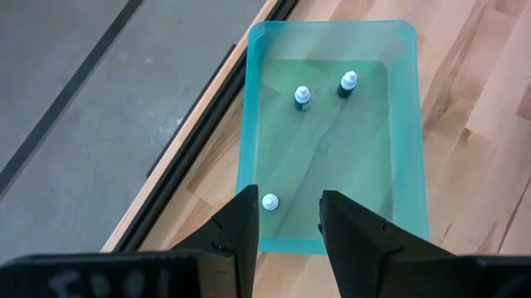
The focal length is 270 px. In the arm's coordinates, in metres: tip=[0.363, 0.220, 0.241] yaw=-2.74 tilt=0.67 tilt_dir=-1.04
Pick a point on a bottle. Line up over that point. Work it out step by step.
Bottle: at (349, 79)
Spot straight below the gripper: (297, 225)
Error right in the picture ≈ 0.067 m
Error up in the picture ≈ 0.161 m
Picture right, in the arm's axes = (cos(yaw), sin(yaw)) = (cos(-2.74), sin(-2.74)) = (-0.920, -0.391)
Picture up, in the arm's axes = (-sin(yaw), cos(yaw)) = (0.391, -0.920)
Move = error right * picture right + error up * picture up = 0.067 * (-0.920, -0.391) + 0.161 * (0.391, -0.920) = (0.001, -0.174) m
New position = tip + move = (0.363, 0.220) + (0.001, -0.174) = (0.364, 0.046) m
Length of the move = sqrt(0.001^2 + (-0.174)^2) = 0.174 m
Lined up already (within 0.02 m)? 0.174 >= 0.02, so no
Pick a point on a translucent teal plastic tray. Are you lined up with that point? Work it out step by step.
Translucent teal plastic tray: at (342, 146)
Spot straight below the gripper: (297, 225)
Error right in the picture ≈ 0.060 m
Error up in the picture ≈ 0.096 m
Picture right, in the arm's axes = (cos(yaw), sin(yaw)) = (cos(-2.74), sin(-2.74)) = (-0.920, -0.391)
Picture up, in the arm's axes = (-sin(yaw), cos(yaw)) = (0.391, -0.920)
Move = error right * picture right + error up * picture up = 0.060 * (-0.920, -0.391) + 0.096 * (0.391, -0.920) = (-0.018, -0.112) m
New position = tip + move = (0.363, 0.220) + (-0.018, -0.112) = (0.345, 0.108) m
Length of the move = sqrt((-0.018)^2 + (-0.112)^2) = 0.113 m
Lined up (within 0.02 m)? 0.113 >= 0.02, so no
